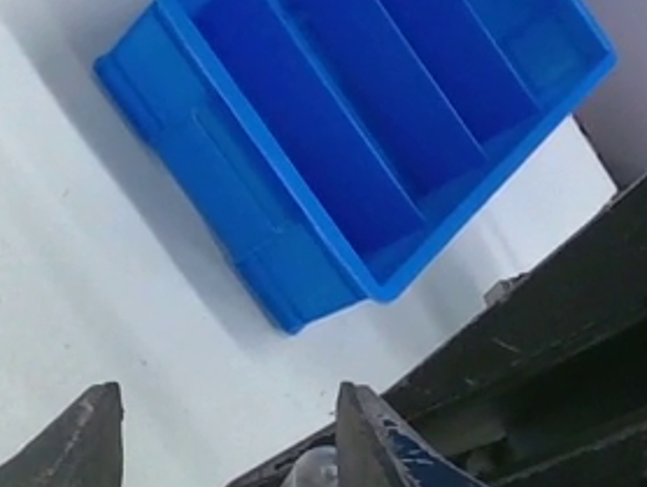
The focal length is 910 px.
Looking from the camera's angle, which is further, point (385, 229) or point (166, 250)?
point (385, 229)

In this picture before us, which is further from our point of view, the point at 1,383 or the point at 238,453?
the point at 238,453

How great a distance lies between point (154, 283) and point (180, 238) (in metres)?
0.033

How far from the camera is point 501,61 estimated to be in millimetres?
645

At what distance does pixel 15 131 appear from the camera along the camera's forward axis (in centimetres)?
45.6

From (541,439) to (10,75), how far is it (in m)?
0.369

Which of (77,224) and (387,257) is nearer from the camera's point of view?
(77,224)

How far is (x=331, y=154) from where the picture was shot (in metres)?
0.540

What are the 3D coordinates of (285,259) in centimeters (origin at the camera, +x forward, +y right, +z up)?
(48.7, -2.1, -0.9)

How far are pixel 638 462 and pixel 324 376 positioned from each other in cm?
37.6

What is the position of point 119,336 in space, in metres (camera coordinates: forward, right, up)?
(0.454, -0.104, -0.048)

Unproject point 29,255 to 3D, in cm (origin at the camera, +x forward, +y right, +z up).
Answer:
(43.8, -14.6, -0.6)

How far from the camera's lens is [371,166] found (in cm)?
53.2

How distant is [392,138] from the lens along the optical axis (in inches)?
24.29

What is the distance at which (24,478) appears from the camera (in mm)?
95

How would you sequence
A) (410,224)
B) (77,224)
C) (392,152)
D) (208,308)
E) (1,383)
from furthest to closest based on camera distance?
(392,152) → (410,224) → (208,308) → (77,224) → (1,383)

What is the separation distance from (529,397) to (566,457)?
19mm

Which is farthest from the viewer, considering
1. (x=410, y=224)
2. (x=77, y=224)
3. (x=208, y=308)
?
(x=410, y=224)

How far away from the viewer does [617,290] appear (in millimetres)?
166

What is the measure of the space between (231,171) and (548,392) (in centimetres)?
31.4

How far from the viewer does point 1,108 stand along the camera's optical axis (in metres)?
0.456

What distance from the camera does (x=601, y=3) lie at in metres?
0.815

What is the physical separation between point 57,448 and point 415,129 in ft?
1.699
